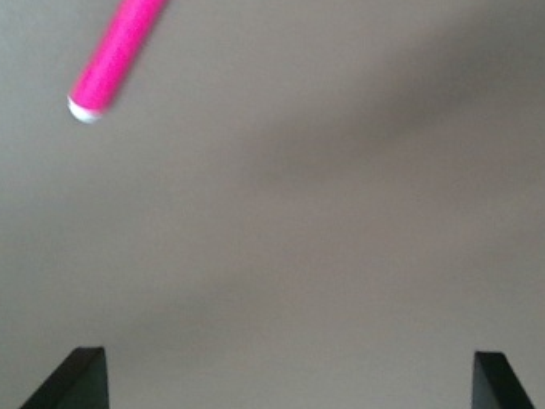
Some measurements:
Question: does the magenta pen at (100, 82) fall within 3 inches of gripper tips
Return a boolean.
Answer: false

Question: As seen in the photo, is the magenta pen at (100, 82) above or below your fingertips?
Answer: above

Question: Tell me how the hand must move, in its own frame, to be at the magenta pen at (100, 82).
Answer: 3.7 inches to the left, 2.9 inches up, 4.8 inches forward

